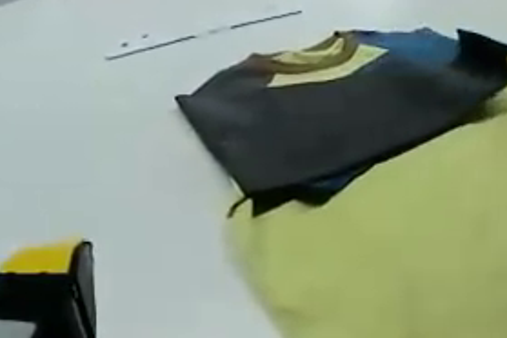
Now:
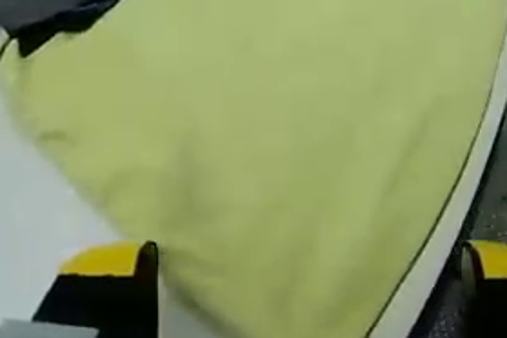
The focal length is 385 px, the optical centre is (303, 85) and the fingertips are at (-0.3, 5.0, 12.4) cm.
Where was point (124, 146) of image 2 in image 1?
out of view
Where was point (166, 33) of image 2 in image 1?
[399, 230]
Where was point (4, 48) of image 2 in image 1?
[236, 205]
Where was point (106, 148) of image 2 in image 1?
[339, 336]
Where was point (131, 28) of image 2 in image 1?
[363, 211]
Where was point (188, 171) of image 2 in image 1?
out of view
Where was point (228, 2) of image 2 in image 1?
[456, 203]
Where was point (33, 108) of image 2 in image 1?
[267, 276]
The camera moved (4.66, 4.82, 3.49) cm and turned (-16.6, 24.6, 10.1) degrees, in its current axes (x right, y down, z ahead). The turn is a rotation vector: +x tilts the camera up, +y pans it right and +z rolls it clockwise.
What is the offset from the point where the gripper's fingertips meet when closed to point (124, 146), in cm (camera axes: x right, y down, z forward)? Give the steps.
In image 1: out of view, so can't triangulate
Depth by eye ≈ 15.6 cm
Right of the camera ≈ -8.0 cm
Down from the camera ≈ 2.7 cm
From the fingertips = (right, down, depth) − fingertips = (-8.0, 2.7, 15.6) − (-0.3, 5.0, 12.4) = (-7.7, -2.3, 3.2) cm
Would the fingertips close on that exact spot? no
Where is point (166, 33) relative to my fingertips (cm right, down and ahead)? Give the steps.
In image 1: (399, 230)
Lens distortion: too large to triangulate
Depth by eye ≈ 21.2 cm
Right of the camera ≈ -8.0 cm
Down from the camera ≈ -3.0 cm
From the fingertips = (right, down, depth) − fingertips = (-8.0, -3.0, 21.2) − (-0.3, 5.0, 12.4) = (-7.7, -8.0, 8.8) cm
Would the fingertips close on that exact spot? no
